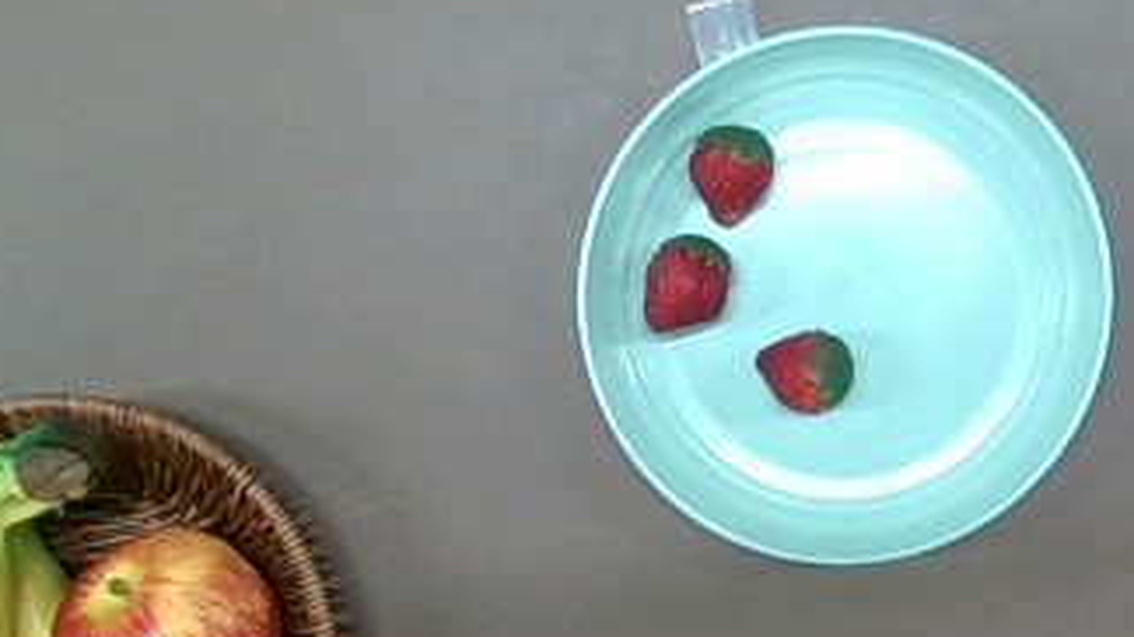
Rotate the picture so its left edge becomes the top. Is the red apple now above or below the small red strawberry near 733,159?
above
Which arrow key, right or left, moves a cursor on this image from the small red strawberry near 733,159 toward the red apple?
left
Holding which one near the lens would still let the robot see more of the scene, the plate near 925,225 or the red apple?
the red apple
If a slot were just wide enough for the red apple to pass through, could the plate near 925,225 pass through it too?
no
To back away from the plate near 925,225, should the gripper move toward the left or right side of the image?
left
